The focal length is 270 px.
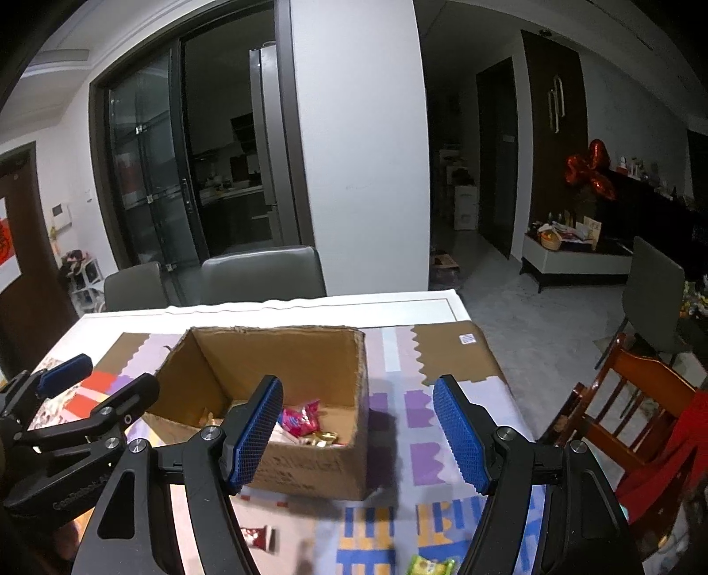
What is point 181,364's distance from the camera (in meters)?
0.288

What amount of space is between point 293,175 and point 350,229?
1.296ft

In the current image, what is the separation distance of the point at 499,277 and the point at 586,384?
4.201 feet

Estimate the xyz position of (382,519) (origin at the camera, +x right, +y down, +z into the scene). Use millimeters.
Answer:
(27, 238, 234)

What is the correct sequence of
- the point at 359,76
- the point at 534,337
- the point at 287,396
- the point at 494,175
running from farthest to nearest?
the point at 494,175 > the point at 534,337 > the point at 359,76 > the point at 287,396

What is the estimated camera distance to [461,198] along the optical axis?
3.042 meters

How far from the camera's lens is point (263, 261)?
26.99 inches

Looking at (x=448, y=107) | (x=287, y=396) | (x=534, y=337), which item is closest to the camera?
(x=287, y=396)

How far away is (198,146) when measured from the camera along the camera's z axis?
9.058 feet

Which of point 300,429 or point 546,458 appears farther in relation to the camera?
point 300,429

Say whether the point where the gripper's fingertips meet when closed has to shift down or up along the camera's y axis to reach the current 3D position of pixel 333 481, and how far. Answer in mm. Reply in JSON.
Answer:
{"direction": "down", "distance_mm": 124}

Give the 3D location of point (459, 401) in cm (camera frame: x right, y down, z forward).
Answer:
(4.0, 3.8, 9.8)

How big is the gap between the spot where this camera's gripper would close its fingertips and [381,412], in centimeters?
26.7

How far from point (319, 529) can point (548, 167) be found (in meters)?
2.578

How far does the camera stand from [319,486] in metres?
0.223

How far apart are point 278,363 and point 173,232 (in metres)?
1.666

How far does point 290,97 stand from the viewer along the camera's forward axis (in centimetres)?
97.1

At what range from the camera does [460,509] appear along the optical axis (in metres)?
0.229

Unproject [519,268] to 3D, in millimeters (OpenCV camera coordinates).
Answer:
(1533, -342, 2269)

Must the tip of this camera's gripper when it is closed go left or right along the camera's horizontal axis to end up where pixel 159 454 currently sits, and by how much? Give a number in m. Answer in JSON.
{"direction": "left", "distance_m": 0.070}

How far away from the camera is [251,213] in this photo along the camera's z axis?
123.61 inches

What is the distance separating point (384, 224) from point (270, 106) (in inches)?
35.75

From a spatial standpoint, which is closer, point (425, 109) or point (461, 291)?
point (425, 109)

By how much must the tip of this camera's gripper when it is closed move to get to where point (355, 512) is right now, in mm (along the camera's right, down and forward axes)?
(-4, 199, 114)

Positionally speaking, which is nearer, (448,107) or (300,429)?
(300,429)

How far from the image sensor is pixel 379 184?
1206mm

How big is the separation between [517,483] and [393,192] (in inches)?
51.89
